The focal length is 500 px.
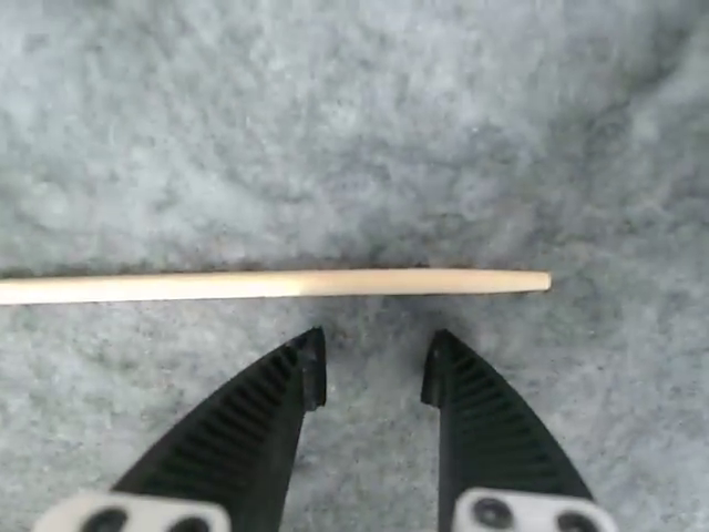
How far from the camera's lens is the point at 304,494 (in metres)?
0.137

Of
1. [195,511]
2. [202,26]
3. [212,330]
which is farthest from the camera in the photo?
[212,330]

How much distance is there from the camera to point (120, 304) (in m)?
0.118

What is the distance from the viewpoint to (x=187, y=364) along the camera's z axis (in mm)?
124

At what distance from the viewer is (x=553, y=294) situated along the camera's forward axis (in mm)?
116

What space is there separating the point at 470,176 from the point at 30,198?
0.094 m

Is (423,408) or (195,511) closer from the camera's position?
(195,511)

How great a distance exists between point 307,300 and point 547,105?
0.066 metres

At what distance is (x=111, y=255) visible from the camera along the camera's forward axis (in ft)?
0.371

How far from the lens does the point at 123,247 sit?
0.112 metres

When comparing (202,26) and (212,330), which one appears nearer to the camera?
(202,26)

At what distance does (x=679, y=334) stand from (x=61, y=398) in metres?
0.152

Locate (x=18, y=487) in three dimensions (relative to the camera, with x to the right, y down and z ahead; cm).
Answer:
(-9.2, 6.3, 13.9)

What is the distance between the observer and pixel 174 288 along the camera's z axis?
11.2 cm

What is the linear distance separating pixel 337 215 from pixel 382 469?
70 millimetres

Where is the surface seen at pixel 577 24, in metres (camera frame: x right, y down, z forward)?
(0.044, -0.045, 0.097)

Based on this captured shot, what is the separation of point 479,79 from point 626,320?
0.066 meters

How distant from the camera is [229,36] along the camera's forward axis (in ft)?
0.318

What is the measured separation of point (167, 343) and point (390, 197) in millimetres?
64

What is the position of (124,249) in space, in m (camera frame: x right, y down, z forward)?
(-0.050, -0.002, 0.113)

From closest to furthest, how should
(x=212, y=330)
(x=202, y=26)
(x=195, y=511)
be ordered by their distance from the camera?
1. (x=195, y=511)
2. (x=202, y=26)
3. (x=212, y=330)

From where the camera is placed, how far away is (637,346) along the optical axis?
0.120 m

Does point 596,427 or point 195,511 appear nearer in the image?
point 195,511
